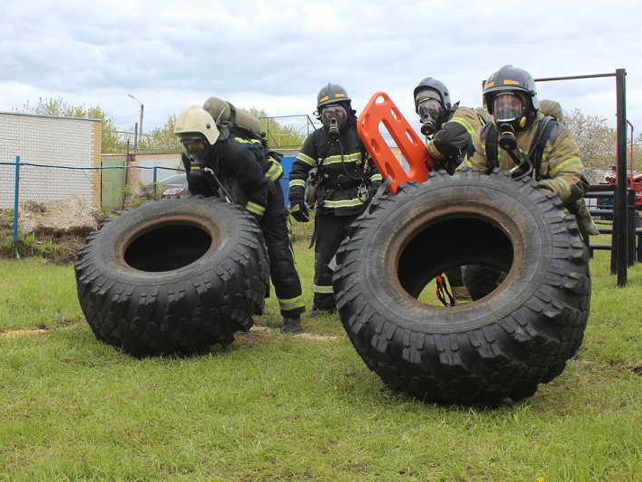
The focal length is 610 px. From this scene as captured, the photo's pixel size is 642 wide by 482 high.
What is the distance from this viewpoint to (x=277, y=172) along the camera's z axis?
5474mm

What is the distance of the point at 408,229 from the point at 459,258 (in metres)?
0.84

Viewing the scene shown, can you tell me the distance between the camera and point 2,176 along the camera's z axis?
13.0 metres

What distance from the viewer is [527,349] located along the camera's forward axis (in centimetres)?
276

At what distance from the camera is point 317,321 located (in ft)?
18.4

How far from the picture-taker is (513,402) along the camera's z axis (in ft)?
10.1

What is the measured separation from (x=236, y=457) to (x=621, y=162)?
5371mm

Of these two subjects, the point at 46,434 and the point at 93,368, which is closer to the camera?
the point at 46,434

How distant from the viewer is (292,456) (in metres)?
2.53

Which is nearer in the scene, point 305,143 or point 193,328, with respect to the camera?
point 193,328

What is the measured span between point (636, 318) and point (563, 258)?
262cm

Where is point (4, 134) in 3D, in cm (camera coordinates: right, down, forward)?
(-990, -331, 1937)

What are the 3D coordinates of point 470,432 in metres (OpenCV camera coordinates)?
(0.66, 0.85, 2.72)

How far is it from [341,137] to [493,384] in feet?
11.7

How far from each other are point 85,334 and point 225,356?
1266 millimetres

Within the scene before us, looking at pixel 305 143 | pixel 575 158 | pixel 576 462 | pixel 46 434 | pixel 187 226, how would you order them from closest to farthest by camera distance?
1. pixel 576 462
2. pixel 46 434
3. pixel 575 158
4. pixel 187 226
5. pixel 305 143

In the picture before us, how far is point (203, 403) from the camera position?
320 cm

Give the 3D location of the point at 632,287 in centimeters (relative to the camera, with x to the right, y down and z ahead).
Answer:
(334, 50, 651)

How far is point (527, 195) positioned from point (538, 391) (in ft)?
3.48

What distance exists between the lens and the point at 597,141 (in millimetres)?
32451

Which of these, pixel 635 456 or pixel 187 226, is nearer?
pixel 635 456

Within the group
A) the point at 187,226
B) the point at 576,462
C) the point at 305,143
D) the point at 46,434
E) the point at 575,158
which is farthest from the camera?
the point at 305,143

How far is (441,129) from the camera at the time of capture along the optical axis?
16.4 ft
